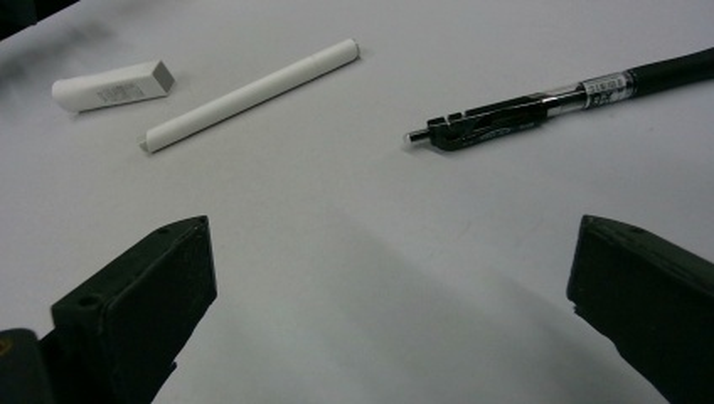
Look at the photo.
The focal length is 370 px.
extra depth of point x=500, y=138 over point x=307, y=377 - 4.0 centimetres
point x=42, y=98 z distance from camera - 32.5 centimetres
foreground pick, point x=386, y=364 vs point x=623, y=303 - Point x=623, y=303
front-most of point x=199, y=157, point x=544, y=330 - Point x=544, y=330
